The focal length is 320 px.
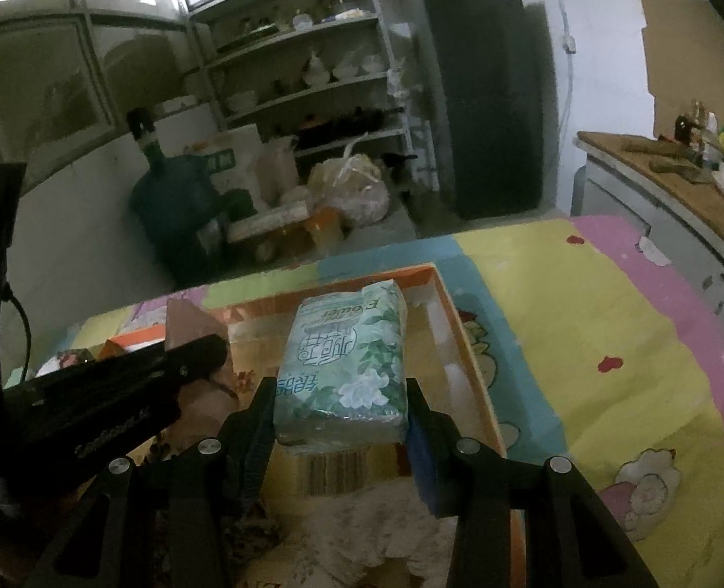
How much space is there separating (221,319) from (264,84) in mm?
1890

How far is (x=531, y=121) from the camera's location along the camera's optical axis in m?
1.403

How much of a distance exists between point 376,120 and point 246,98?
73.8cm

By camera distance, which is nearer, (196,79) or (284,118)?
(196,79)

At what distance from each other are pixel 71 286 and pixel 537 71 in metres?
2.139

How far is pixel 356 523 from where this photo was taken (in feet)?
0.332

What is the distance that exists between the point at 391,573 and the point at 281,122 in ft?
6.620

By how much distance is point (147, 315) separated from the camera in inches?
11.95

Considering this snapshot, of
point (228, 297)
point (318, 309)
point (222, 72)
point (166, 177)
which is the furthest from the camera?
point (222, 72)

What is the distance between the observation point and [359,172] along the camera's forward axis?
2.795 ft

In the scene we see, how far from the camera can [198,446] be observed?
0.071 metres

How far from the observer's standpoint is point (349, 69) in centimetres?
137.2

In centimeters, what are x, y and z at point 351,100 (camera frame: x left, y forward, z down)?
(4.4, 166.3, -117.5)

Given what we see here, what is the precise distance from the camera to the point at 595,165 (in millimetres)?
689

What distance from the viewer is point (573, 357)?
16.1 centimetres

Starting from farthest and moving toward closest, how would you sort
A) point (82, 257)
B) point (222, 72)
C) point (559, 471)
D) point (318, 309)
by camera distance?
point (222, 72) → point (82, 257) → point (318, 309) → point (559, 471)

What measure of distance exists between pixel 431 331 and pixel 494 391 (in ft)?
0.192

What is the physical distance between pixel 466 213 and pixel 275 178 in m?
1.117

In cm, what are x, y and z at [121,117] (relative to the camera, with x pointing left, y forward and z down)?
(88.3, 78.8, -67.7)

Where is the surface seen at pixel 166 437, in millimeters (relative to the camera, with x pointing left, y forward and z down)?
(95, 122, 71)

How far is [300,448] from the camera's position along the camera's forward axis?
0.328 feet

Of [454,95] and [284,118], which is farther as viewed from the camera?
[284,118]

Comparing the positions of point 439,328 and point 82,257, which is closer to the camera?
point 439,328
